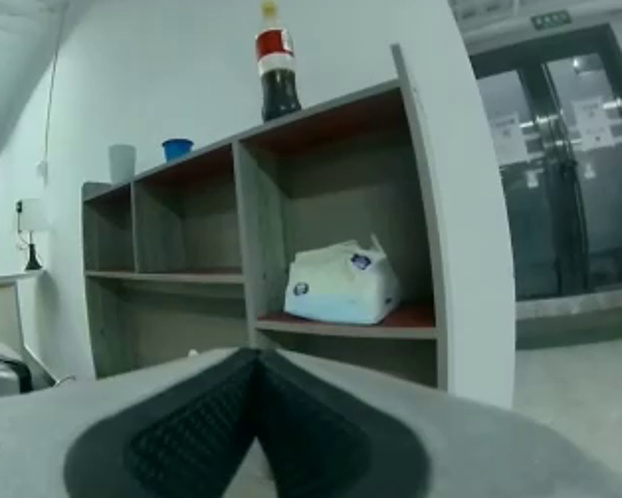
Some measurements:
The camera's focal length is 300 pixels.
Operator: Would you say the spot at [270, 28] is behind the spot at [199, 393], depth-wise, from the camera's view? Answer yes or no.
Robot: yes
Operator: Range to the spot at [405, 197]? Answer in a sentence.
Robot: It's about 437 mm away.
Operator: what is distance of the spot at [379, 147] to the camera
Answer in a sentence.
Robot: The spot at [379, 147] sits about 447 mm away.
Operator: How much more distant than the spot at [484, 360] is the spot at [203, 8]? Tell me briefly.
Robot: Around 193 mm deeper.
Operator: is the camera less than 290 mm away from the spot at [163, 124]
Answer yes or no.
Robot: no
